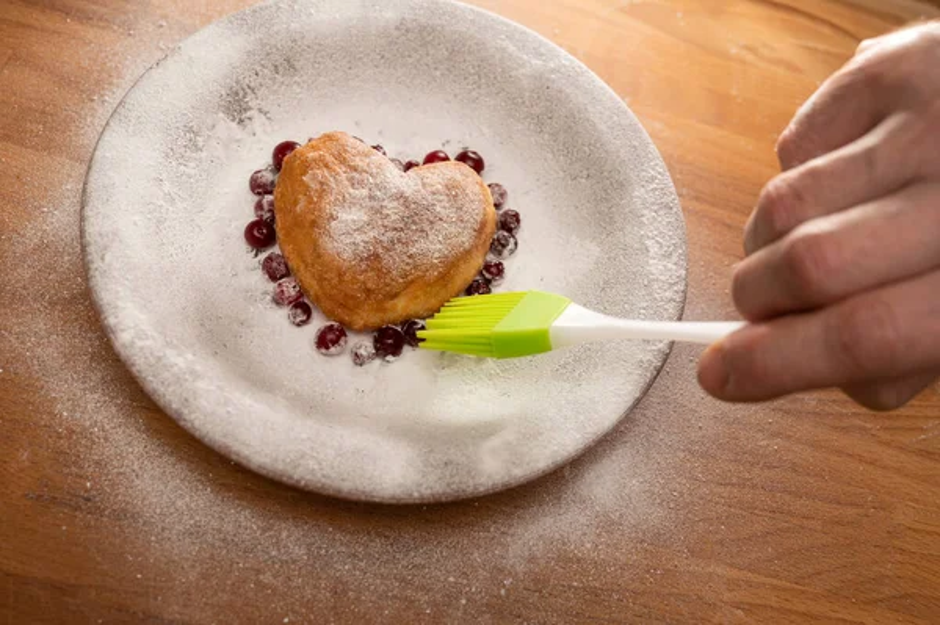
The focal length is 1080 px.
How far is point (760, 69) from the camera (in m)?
0.592
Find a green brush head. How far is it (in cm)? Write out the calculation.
Position in the image: (495, 325)
Edge pixels: (419, 334), (567, 306)
Size in the image = √((567 − 419)² + (334 − 306)²) = 151 px
Actual size ≈ 5.8 cm
Depth = focal length × actual size ÷ size in the image = 1080 × 5.8 ÷ 151 = 41.5 cm
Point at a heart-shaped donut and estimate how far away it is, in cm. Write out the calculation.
Position in the image: (379, 231)
Edge pixels: (274, 205), (484, 256)
Size in the image = √((484 − 274)² + (256 − 205)²) = 216 px
Actual size ≈ 9.0 cm
Depth = focal length × actual size ÷ size in the image = 1080 × 9.0 ÷ 216 = 45.0 cm
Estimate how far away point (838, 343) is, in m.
0.316
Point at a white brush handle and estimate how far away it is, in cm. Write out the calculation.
Position in the image: (619, 329)
Edge pixels: (552, 328), (743, 326)
Size in the image = √((743 − 552)² + (328 − 326)²) = 191 px
Actual size ≈ 7.0 cm
Depth = focal length × actual size ÷ size in the image = 1080 × 7.0 ÷ 191 = 39.6 cm
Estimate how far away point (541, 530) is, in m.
0.416
